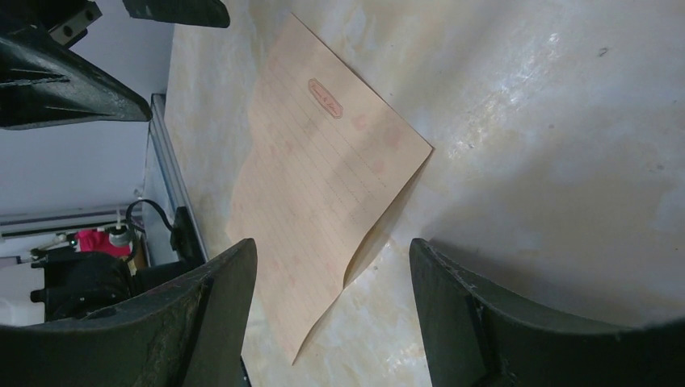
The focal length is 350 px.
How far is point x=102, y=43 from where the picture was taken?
18.0 inches

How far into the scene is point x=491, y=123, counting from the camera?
4.7 inches

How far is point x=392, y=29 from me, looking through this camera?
5.9 inches

